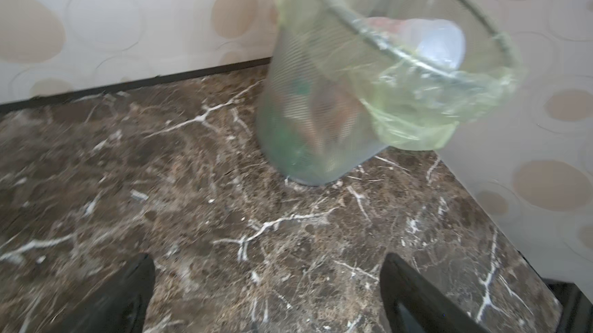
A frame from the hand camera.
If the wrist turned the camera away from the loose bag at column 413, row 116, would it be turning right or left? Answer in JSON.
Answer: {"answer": "left"}
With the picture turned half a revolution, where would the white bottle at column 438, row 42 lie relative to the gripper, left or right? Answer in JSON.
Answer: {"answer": "left"}
